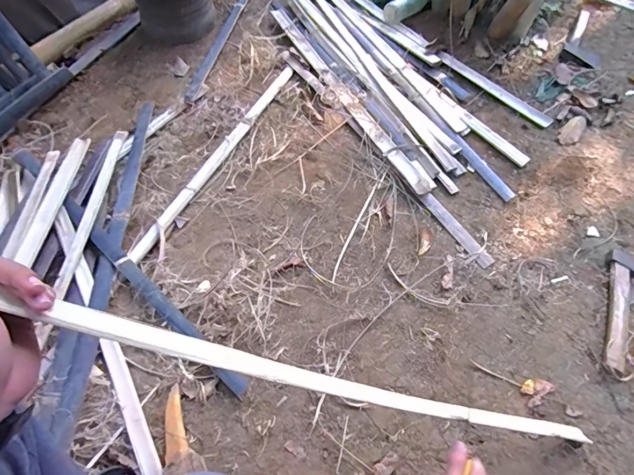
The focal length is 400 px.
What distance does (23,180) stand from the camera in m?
0.98

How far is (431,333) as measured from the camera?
0.76 metres

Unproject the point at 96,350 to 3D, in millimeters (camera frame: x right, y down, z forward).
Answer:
(-406, 209, 733)

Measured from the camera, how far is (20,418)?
11.97 inches

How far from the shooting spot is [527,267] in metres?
0.84

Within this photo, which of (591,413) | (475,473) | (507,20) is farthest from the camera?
(507,20)

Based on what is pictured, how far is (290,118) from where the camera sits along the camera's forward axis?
110.8 centimetres

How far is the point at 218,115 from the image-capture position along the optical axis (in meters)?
1.13

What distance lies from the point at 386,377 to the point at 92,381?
532 mm

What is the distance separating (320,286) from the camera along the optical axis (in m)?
0.82

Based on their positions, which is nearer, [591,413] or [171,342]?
[171,342]

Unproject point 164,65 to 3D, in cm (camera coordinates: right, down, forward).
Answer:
(-47.3, -53.2, 124.7)

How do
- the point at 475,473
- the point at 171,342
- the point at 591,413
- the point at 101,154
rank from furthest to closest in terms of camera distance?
the point at 101,154 > the point at 591,413 > the point at 475,473 > the point at 171,342

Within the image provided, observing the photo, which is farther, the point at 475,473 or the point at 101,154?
the point at 101,154

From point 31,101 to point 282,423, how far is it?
1.10 metres

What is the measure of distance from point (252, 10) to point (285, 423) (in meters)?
1.36

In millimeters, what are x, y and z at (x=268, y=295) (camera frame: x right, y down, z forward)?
(-98, 117, 797)

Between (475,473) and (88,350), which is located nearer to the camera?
(475,473)

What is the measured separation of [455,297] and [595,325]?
0.27 m

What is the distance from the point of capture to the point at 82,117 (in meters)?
1.13

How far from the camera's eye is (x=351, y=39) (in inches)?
49.65

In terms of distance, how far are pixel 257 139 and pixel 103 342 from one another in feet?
2.00

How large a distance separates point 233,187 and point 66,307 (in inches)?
26.77
